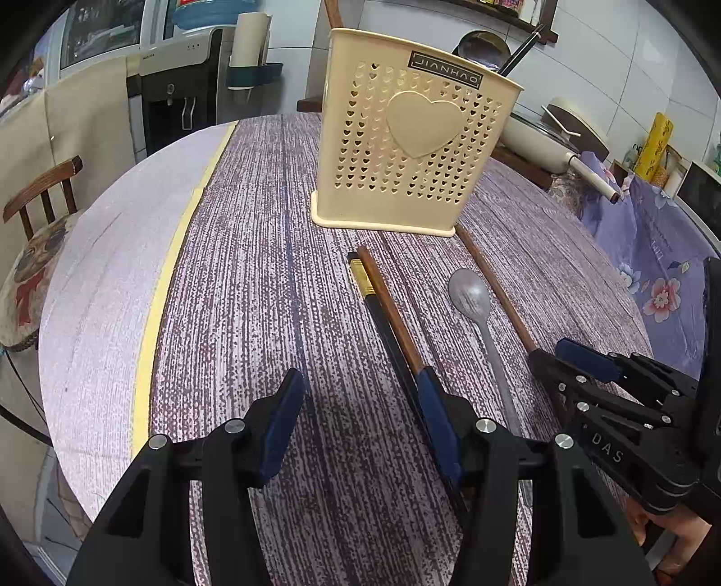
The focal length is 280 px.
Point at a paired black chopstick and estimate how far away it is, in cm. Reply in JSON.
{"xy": [399, 359], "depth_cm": 14.9}
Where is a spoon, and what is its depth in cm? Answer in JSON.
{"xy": [467, 287], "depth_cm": 17.8}
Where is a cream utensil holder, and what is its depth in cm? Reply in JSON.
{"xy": [414, 119], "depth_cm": 15.1}
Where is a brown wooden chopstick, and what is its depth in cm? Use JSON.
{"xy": [517, 322], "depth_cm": 18.4}
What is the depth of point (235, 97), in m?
0.542
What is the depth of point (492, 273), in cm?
21.7
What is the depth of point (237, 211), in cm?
21.2
